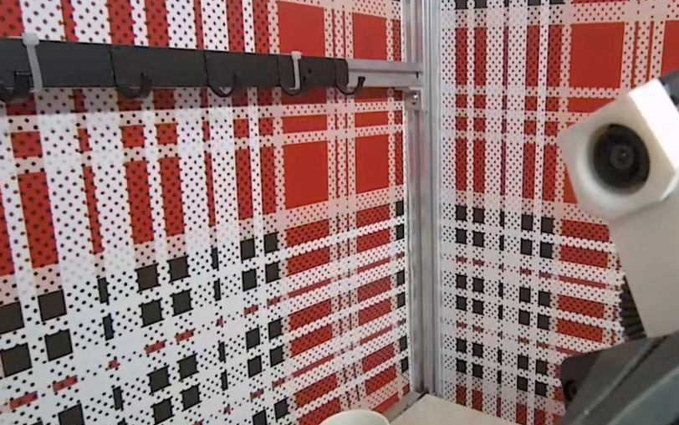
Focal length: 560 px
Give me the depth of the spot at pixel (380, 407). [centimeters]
86.8 cm, roughly.
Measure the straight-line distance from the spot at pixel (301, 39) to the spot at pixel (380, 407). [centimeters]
Approximately 50.8 cm.
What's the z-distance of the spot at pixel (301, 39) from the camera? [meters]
That's 0.680 m.
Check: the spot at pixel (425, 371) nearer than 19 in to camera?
No
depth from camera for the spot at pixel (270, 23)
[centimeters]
Looks like 64.7 cm.
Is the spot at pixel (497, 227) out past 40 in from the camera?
No
